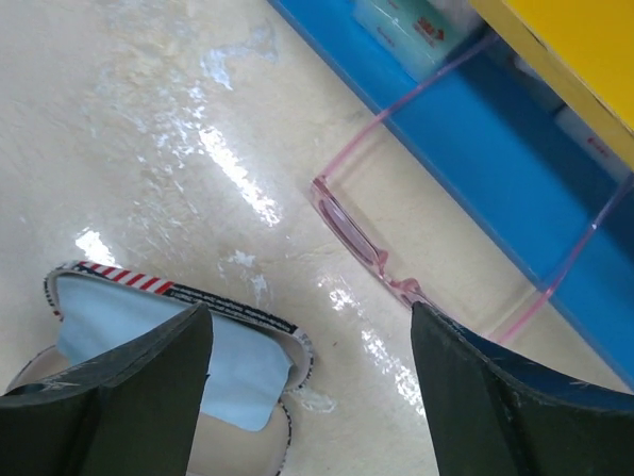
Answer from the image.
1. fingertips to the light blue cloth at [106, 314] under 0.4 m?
yes
